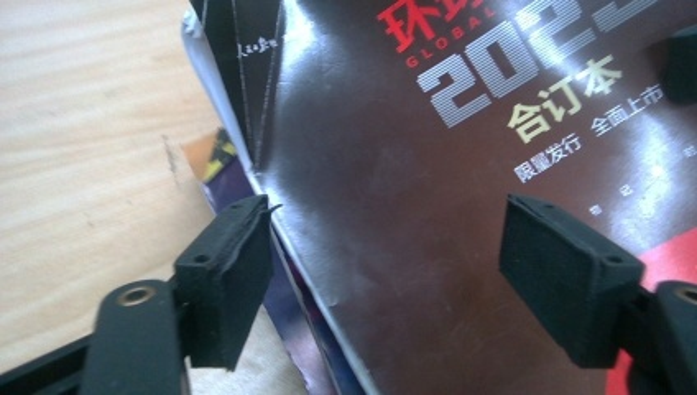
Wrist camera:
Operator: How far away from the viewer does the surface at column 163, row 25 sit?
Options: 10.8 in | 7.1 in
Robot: 10.8 in
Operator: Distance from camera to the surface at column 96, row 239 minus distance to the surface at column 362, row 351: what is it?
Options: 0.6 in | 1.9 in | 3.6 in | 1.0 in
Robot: 1.9 in
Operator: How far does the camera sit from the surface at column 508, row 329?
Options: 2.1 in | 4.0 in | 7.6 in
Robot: 4.0 in
